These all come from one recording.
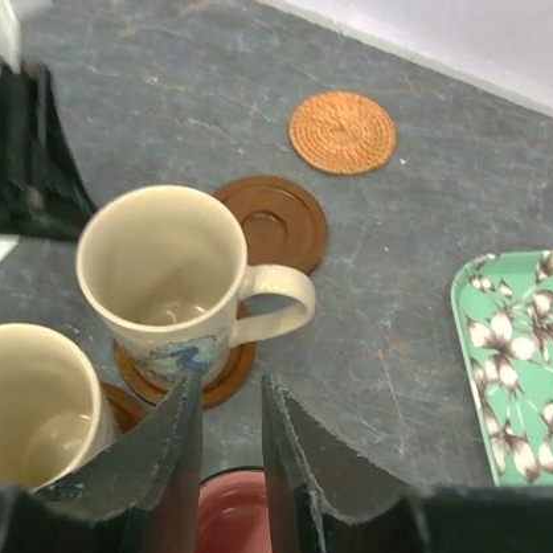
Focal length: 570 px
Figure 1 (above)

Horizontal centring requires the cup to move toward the right.
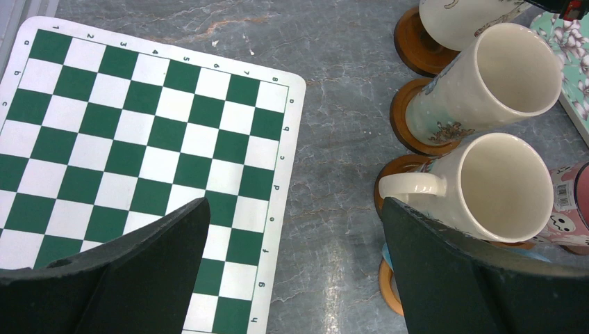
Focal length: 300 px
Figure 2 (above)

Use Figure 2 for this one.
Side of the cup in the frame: right.
